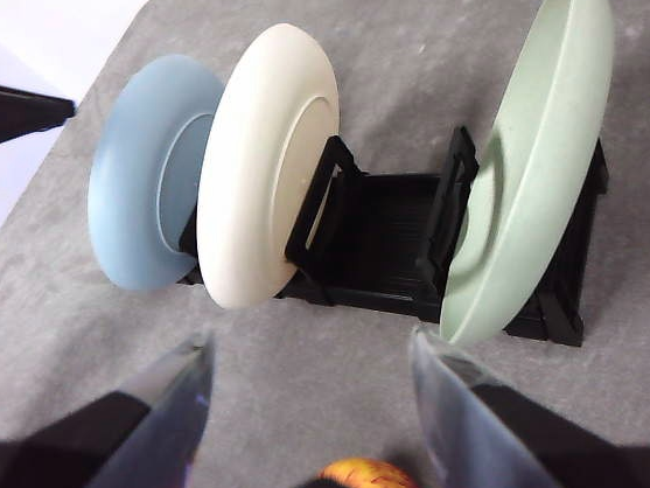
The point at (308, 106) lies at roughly 0.331m from the camera.
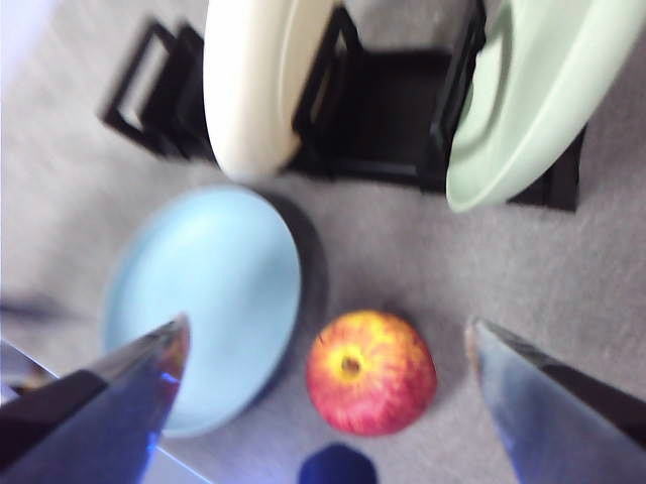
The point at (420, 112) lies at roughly 0.354m from the camera.
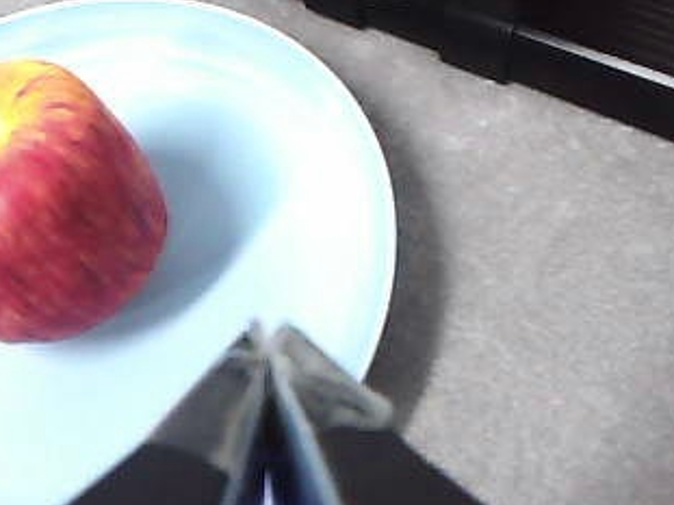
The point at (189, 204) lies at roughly 0.300m from the camera.
